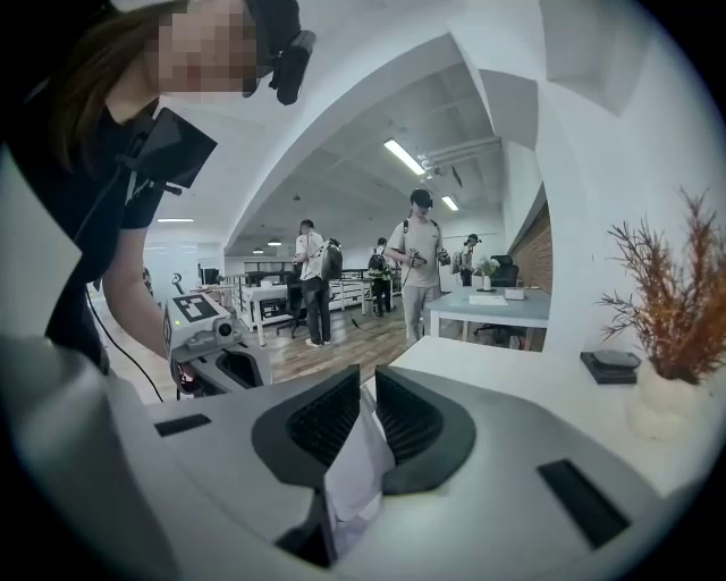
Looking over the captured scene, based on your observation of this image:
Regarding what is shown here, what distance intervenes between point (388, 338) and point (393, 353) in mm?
429

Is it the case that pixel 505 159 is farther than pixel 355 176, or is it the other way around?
pixel 355 176

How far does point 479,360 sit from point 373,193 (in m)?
4.602

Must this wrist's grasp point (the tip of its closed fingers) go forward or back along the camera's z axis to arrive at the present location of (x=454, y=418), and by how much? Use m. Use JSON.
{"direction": "back", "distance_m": 0.056}

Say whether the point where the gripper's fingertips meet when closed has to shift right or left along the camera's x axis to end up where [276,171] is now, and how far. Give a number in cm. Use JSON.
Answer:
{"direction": "left", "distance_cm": 104.0}

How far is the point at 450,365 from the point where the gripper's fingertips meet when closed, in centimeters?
28.3

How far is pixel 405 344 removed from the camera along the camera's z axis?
6.981 ft

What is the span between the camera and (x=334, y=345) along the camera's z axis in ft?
7.098

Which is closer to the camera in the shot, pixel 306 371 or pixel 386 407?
pixel 386 407

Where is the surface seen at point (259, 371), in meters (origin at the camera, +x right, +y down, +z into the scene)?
(-0.125, 0.100, 0.169)

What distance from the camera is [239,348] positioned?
19.4cm

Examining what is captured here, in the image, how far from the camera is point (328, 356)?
72.88 inches

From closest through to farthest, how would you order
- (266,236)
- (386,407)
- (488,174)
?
(386,407), (488,174), (266,236)

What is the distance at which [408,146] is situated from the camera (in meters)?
2.403

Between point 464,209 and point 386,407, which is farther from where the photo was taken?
point 464,209

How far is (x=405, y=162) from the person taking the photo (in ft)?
8.238

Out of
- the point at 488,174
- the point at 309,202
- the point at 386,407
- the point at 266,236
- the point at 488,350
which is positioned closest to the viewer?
the point at 386,407

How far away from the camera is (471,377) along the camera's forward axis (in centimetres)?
25.6

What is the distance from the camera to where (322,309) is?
7.133ft

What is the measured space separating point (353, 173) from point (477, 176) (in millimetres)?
2657

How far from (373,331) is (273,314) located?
6.023 ft

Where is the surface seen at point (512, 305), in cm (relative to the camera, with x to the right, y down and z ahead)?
(82.7, 11.0, 79.1)

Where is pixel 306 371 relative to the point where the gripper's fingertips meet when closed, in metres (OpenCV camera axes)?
(-0.577, 0.788, 1.425)

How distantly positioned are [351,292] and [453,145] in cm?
365.7

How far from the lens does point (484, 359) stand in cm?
30.4

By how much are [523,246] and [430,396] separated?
3193 millimetres

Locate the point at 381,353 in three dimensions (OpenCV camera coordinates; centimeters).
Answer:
(18.2, 78.5, 191.4)
